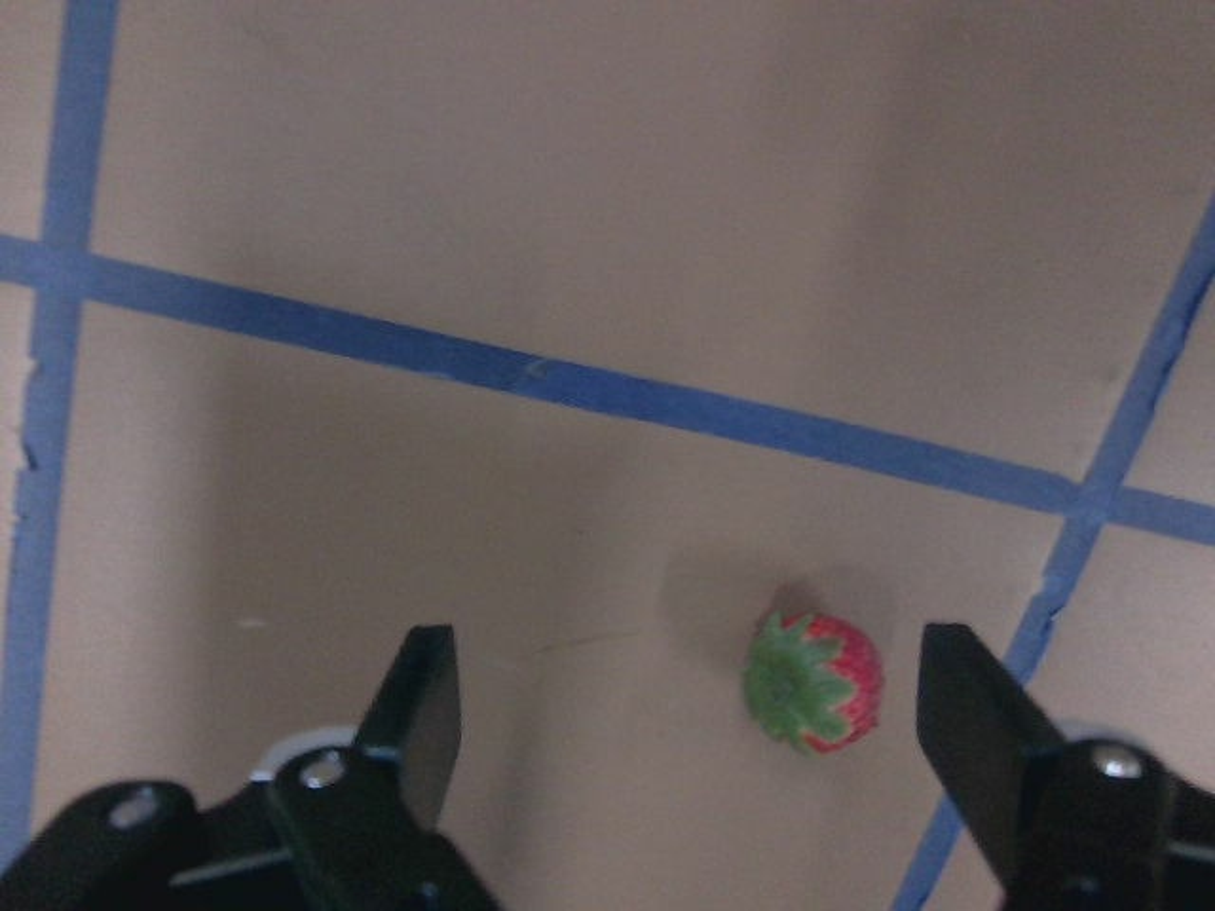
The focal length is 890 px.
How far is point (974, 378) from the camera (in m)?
0.202
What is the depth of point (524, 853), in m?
0.233
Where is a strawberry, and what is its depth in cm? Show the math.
Pixel: (811, 684)
Edge pixels: (807, 751), (819, 613)
Size in the image = sqrt((819 - 807)**2 + (751 - 613)**2) = 139 px
True size ~ 3.0 cm
Distance = focal length * true size / size in the image = 890 * 3.0 / 139 = 19.2 cm
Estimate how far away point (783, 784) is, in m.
0.233
